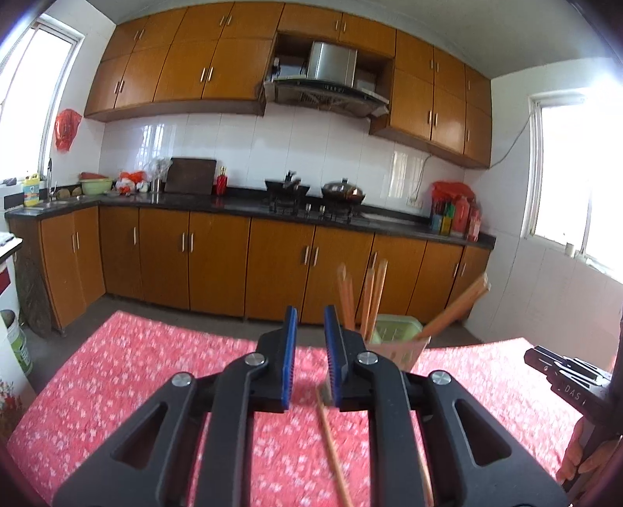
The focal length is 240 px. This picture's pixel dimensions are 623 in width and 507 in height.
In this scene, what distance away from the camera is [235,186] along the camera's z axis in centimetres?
180.7

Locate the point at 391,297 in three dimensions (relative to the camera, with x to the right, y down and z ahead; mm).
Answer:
(570, 316, 1634)

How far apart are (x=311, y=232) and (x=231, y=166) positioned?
0.923 m

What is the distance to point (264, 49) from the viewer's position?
119.9 cm

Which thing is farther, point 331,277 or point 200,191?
point 200,191

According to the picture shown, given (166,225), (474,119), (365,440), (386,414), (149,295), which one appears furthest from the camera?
(474,119)

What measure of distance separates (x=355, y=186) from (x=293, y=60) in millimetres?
1263

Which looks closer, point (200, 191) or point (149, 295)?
point (149, 295)

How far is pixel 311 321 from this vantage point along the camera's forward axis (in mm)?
1609

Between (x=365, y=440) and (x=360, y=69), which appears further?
(x=360, y=69)

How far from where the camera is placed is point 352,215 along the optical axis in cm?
175.6

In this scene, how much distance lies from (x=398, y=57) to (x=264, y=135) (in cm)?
128.1

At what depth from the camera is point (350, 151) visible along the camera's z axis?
185.3 cm

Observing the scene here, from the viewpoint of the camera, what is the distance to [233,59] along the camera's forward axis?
119.2 cm

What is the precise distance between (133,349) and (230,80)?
1.637 metres

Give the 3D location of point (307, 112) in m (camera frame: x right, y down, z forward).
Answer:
(-0.028, -1.151, 1.720)

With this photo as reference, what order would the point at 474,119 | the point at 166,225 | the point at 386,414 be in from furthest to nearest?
the point at 474,119 → the point at 166,225 → the point at 386,414

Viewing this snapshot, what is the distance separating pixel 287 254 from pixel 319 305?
41.2cm

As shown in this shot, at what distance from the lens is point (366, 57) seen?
4.606 ft

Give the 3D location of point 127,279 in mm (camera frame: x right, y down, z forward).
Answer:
(-1305, 183, 1336)

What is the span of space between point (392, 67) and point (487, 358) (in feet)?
6.351

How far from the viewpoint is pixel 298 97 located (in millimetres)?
1481

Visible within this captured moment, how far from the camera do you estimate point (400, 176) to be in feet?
6.438
